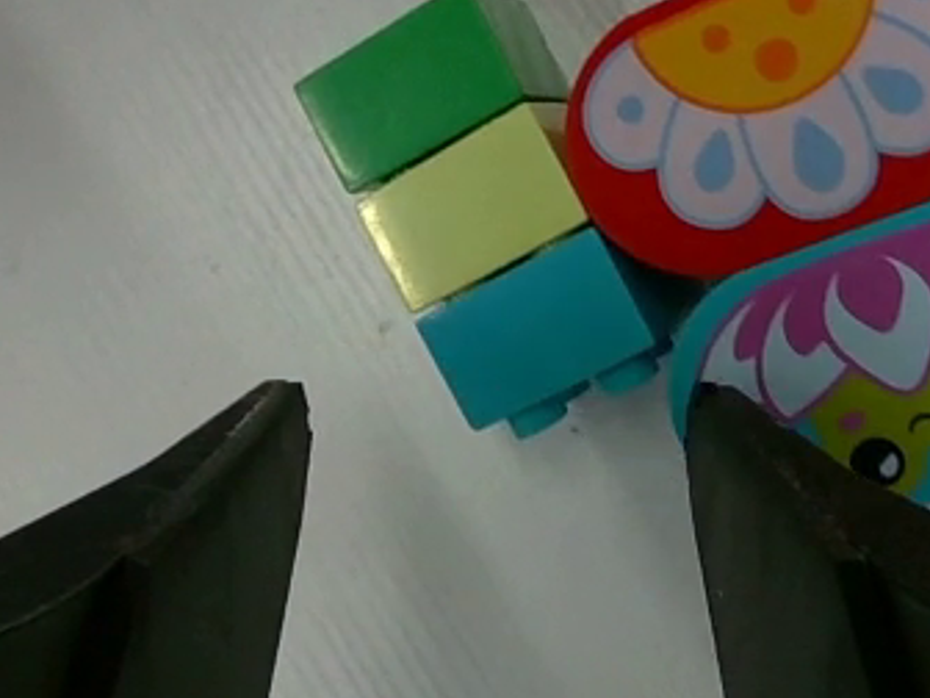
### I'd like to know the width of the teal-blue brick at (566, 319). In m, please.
approximately 0.020 m

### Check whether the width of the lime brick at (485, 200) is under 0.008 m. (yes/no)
no

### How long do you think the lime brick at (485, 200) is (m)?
approximately 0.031 m

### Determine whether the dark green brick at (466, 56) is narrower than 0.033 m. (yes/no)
yes

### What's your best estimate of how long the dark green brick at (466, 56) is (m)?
approximately 0.039 m

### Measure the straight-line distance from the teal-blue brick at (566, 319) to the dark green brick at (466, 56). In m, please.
approximately 0.040 m

